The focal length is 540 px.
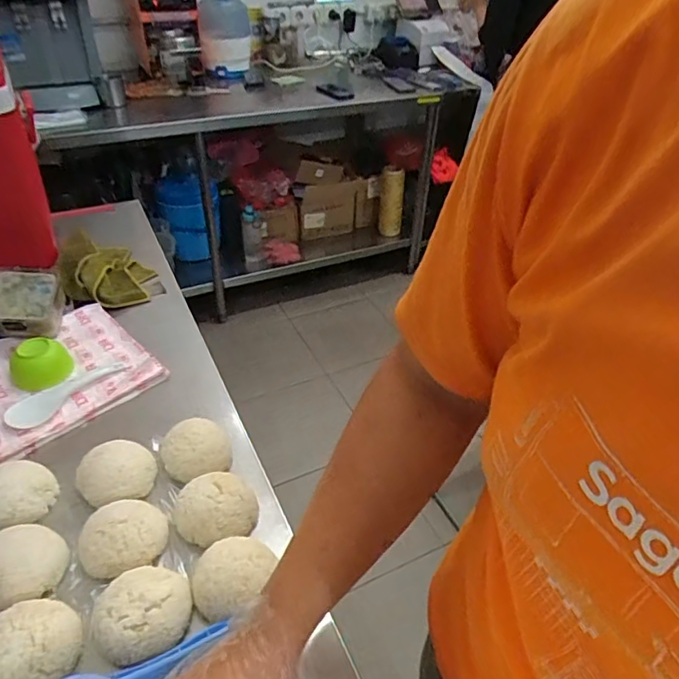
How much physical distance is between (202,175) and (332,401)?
3.271 ft

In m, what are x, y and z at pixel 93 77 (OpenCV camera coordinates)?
(-0.805, -0.860, 1.761)

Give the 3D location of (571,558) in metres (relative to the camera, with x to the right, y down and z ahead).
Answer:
(0.103, 0.098, 0.239)

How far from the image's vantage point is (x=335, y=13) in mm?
2194

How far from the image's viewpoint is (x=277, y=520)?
2.179 feet

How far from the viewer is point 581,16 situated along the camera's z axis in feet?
0.798

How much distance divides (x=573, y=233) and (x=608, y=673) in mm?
199

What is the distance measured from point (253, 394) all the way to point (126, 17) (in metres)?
1.493

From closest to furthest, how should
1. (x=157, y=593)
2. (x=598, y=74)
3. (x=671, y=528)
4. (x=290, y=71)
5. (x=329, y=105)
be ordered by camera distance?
1. (x=671, y=528)
2. (x=598, y=74)
3. (x=157, y=593)
4. (x=329, y=105)
5. (x=290, y=71)

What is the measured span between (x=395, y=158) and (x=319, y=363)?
36.52 inches

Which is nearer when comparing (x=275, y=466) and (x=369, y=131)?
(x=275, y=466)

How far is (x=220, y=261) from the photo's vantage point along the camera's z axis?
6.967ft

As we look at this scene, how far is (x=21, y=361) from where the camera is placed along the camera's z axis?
2.602ft

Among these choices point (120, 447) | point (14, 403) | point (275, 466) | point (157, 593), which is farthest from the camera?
point (275, 466)

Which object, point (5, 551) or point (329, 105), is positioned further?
point (329, 105)

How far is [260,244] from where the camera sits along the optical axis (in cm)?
221.2

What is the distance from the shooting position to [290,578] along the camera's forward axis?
44.8 centimetres

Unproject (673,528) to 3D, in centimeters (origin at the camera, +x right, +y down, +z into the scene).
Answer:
(12.2, 6.9, 19.6)

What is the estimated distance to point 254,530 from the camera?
25.55 inches

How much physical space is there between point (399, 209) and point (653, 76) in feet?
7.014

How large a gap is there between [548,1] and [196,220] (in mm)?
1532

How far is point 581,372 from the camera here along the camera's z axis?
0.223m

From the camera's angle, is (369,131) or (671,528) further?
(369,131)
